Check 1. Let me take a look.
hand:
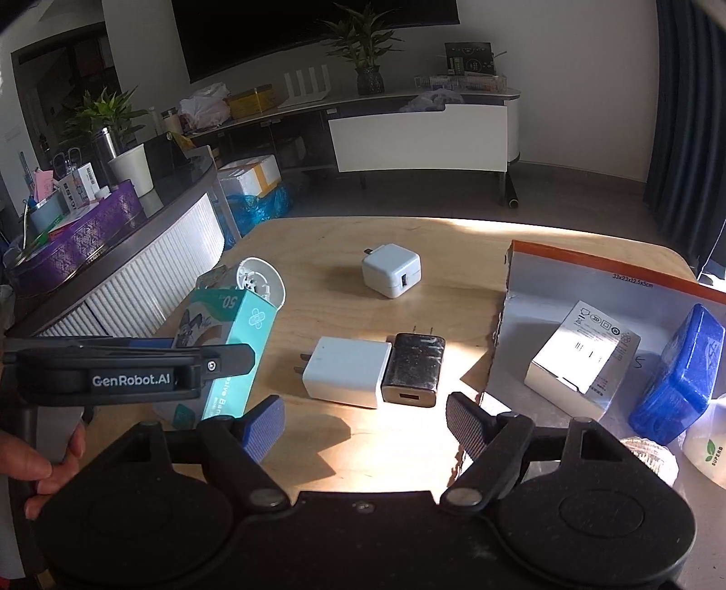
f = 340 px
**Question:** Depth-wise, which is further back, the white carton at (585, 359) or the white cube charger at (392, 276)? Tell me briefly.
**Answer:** The farther one is the white cube charger.

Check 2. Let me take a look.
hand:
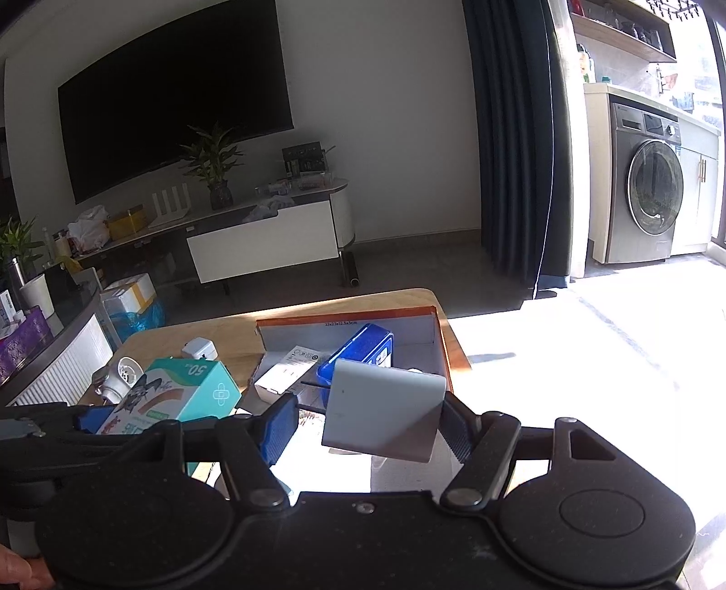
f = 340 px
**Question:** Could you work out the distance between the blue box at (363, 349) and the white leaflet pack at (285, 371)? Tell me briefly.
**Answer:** Somewhere around 93 millimeters.

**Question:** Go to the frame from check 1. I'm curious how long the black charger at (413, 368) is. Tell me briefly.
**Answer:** I make the black charger at (413, 368) about 47 millimeters.

